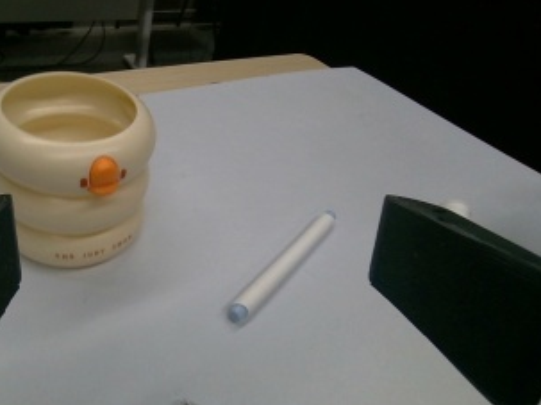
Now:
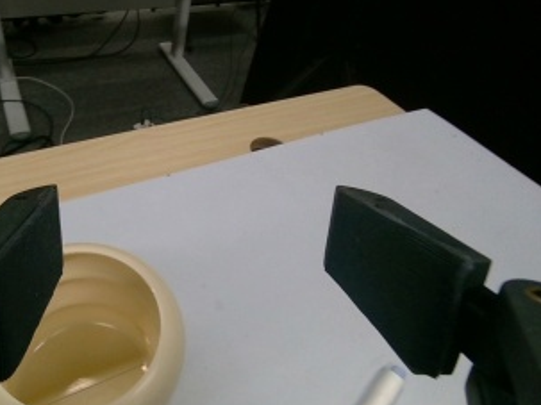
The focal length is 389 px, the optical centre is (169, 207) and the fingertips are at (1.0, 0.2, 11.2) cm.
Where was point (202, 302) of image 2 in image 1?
[168, 170]
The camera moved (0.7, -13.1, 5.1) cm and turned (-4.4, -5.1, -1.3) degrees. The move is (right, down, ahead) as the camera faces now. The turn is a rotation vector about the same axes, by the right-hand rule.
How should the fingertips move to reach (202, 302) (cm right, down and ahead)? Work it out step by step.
Match in image 1: (168, 170)
Lens distortion: small
Corrected for the turn = (168, 170) rotated by (4.4, 5.1, 1.3) degrees = (204, 140)
Shift in y = 140 - 302 = -162 px
Pixels from centre = 140 - 207 = -67 px
Depth = (focal length * move down - pixels from centre * move ahead) / shift = (389 * (-13.1) - (-67) * 5.1) / (-162) = (-5095.9 - (-341.7)) / (-162) = -4754.2 / (-162) = 29.3 cm
Right of the camera = (x - centre x) * depth / focal length = (202 - 169) * 29.3 / 389 = 2.5 cm
Down from the camera = (y - centre y) * depth / focal length = (302 - 207) * 29.3 / 389 = 7.2 cm
Offset = (right, down, depth) - fingertips = (2.5, 7.2, 29.3) - (1.0, 0.2, 11.2) = (1.5, 7.0, 18.1) cm
Between the fingers? no
